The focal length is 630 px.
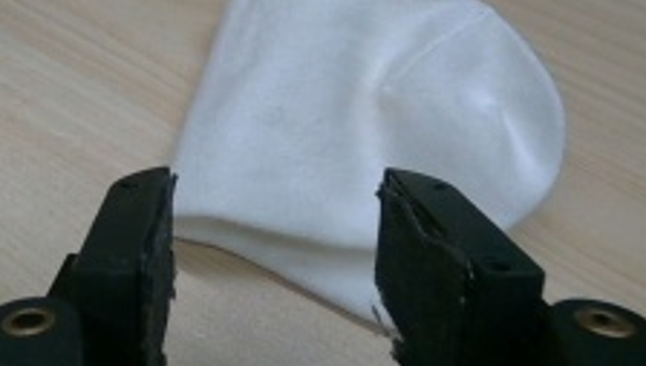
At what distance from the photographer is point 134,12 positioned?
190 millimetres

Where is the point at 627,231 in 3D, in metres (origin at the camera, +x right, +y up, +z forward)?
(0.083, -0.014, 0.190)

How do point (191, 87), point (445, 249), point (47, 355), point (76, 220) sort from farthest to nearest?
point (191, 87) > point (76, 220) > point (445, 249) > point (47, 355)

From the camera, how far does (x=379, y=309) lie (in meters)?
0.149

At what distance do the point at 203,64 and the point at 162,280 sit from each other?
115mm

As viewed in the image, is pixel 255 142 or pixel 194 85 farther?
pixel 194 85

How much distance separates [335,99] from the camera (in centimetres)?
15.7

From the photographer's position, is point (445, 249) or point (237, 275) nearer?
point (445, 249)

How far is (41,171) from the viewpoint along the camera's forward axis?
0.492ft

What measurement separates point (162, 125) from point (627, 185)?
5.40 inches

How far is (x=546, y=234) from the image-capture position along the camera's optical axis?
0.595 feet

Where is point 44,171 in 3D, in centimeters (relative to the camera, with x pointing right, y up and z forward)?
(-7.0, 0.3, 15.0)

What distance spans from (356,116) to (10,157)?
8.8cm

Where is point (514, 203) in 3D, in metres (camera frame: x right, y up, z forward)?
(0.044, -0.005, 0.156)

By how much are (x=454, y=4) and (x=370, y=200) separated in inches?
2.33

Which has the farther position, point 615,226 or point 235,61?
point 615,226

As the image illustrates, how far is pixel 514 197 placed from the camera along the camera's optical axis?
0.513 feet

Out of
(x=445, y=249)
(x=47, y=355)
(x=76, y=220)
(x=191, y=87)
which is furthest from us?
(x=191, y=87)

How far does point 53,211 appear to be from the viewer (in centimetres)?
14.5

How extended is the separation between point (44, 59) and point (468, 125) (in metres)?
0.117

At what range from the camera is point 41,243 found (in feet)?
0.459

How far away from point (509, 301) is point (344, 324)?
0.080 metres

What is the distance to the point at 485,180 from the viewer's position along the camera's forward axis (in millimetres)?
156
